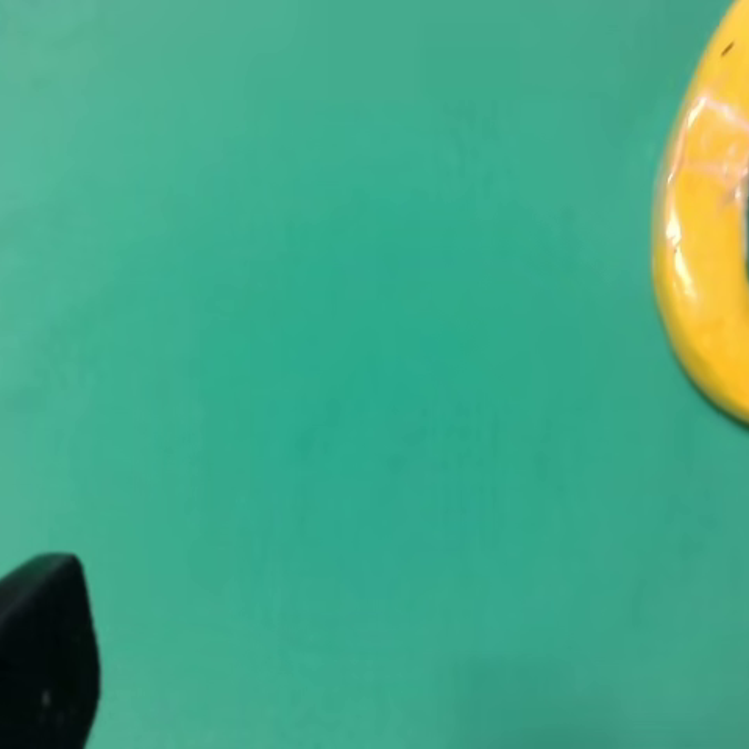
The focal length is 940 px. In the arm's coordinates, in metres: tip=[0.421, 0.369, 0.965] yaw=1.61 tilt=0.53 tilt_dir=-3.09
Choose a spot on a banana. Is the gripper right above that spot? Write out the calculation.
Banana: pixel (723, 339)
Spot straight below the gripper: (440, 537)
Error right in the picture ≈ 0.100 m
Error up in the picture ≈ 0.068 m
Picture right, in the arm's axes = (cos(yaw), sin(yaw)) = (cos(1.61), sin(1.61)) = (-0.039, 0.999)
Picture up, in the arm's axes = (-sin(yaw), cos(yaw)) = (-0.999, -0.039)
Move = error right × picture right + error up × picture up = 0.100 × (-0.039, 0.999) + 0.068 × (-0.999, -0.039) = (-0.072, 0.097) m
Target = tip + move = (0.421, 0.369) + (-0.072, 0.097) = (0.349, 0.466) m
Length of the move = √((-0.072)² + 0.097²) = 0.121 m
Lined up (within 0.02 m)? 0.121 ≥ 0.02, so no
